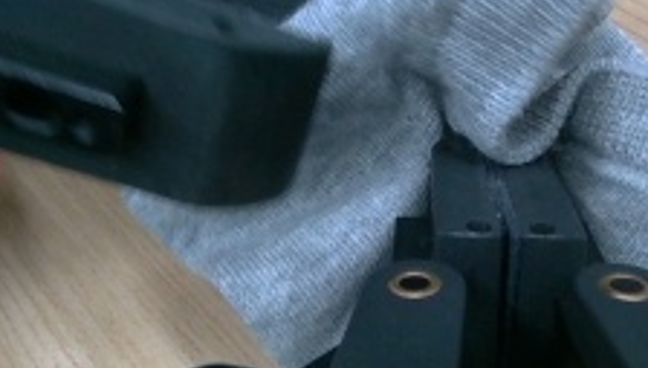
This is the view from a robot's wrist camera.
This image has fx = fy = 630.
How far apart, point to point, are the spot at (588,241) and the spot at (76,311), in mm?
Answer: 103 millimeters
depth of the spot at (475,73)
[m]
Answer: 0.073 meters
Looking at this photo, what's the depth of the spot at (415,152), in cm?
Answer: 8.4 centimeters
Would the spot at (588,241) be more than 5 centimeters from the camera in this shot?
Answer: Yes
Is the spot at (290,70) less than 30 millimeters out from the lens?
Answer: No
